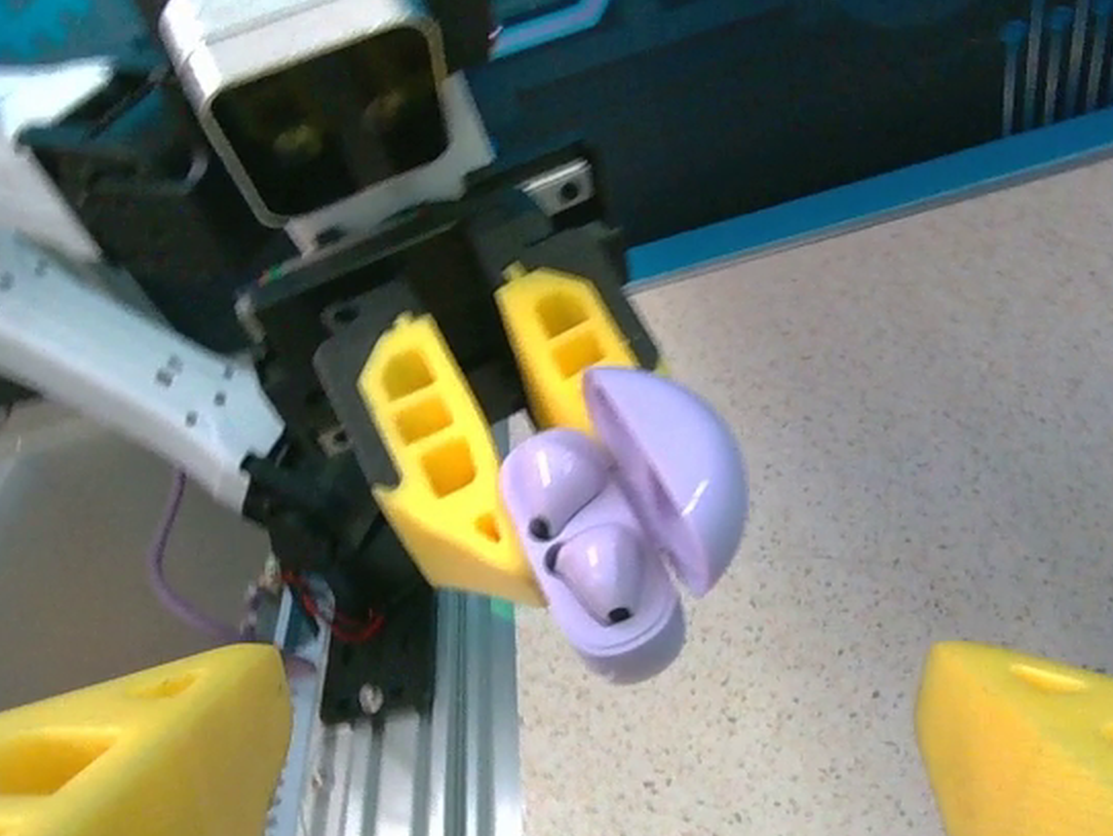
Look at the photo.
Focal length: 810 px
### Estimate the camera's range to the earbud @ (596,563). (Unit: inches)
5.1 inches

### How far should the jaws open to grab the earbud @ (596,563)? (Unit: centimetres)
1.4 centimetres

